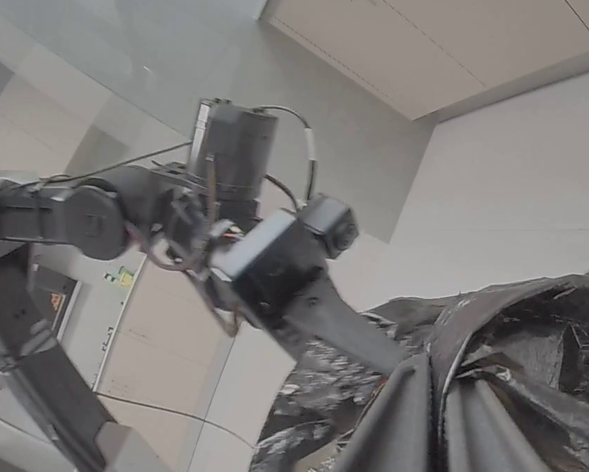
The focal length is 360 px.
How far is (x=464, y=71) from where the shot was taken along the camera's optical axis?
862 mm

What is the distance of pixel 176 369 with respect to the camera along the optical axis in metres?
2.609

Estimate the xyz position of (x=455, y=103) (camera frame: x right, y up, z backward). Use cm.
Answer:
(54.8, 46.4, -112.5)

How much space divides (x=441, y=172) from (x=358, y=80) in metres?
0.440

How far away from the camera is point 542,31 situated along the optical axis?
1.921ft

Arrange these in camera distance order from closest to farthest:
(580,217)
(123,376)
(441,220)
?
(580,217) → (441,220) → (123,376)

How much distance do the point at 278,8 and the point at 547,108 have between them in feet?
2.851

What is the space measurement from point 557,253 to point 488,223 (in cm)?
24.8

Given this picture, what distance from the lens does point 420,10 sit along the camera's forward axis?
0.740 meters

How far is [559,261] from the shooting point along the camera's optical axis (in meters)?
0.598

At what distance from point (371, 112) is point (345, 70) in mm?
179

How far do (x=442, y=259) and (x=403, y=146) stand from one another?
0.514m

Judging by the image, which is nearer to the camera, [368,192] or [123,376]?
[368,192]

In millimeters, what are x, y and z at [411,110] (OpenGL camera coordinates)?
(405, 450, -1204)

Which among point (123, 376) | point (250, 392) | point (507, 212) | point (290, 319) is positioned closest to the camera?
point (290, 319)

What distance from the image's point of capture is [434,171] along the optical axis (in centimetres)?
118.7

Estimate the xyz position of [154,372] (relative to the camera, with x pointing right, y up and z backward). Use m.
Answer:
(-1.002, -0.937, -2.568)

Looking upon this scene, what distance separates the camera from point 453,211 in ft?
3.290

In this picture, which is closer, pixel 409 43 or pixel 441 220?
pixel 409 43

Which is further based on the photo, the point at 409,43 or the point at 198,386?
the point at 198,386

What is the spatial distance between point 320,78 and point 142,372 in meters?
2.306

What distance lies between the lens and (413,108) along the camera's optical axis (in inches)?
46.94

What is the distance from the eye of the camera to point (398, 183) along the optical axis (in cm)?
128.0
